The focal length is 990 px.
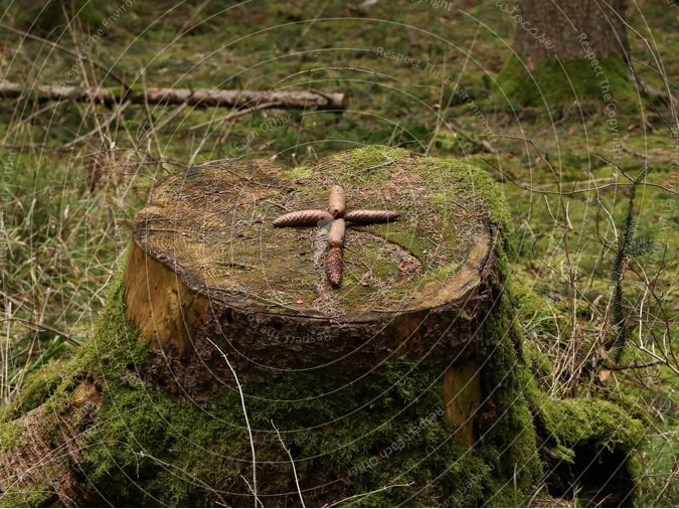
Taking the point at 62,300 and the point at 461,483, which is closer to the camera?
the point at 461,483

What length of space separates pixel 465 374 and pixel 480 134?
403 cm

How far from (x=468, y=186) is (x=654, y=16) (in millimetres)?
7114

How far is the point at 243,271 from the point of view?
9.38 feet

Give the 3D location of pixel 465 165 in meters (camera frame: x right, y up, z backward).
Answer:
(0.43, 0.30, -3.38)

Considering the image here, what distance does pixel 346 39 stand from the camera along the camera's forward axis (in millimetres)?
8725

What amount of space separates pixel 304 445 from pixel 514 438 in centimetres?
71

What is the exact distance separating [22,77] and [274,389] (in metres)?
4.35

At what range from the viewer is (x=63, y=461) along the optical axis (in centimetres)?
302

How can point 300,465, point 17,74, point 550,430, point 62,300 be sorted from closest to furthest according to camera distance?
point 300,465, point 550,430, point 62,300, point 17,74

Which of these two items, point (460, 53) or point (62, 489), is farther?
point (460, 53)

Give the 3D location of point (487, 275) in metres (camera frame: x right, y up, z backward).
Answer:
(0.42, -0.06, -2.84)

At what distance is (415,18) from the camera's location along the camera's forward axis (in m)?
9.53

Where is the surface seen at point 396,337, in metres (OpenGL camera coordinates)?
(0.16, -0.23, -2.69)

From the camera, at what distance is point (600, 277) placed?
471 centimetres

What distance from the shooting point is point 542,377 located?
12.1ft

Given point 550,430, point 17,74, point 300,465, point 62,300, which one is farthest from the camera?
point 17,74

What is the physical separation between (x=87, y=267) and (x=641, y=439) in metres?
2.39

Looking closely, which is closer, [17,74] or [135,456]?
[135,456]

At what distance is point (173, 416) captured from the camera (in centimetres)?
289

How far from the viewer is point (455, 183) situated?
3304mm

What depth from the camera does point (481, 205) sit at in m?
3.17

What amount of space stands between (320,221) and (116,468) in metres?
0.97
